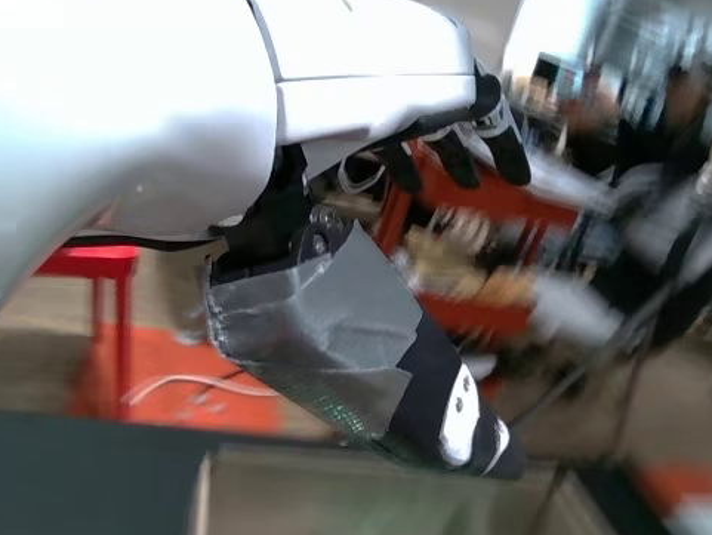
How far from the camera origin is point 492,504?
32.3 cm

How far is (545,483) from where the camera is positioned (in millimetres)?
322

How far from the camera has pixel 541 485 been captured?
32.2cm

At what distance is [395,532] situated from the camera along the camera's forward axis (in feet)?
1.03
